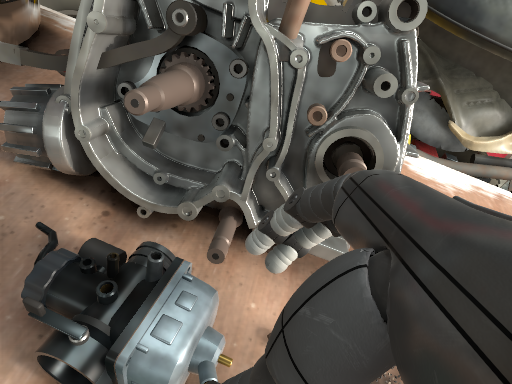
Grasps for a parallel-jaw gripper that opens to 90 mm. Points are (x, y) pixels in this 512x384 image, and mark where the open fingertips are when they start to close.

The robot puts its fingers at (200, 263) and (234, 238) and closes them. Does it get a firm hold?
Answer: No

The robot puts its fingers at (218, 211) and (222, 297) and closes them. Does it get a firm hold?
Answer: Yes

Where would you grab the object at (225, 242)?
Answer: [[194, 242], [241, 258]]

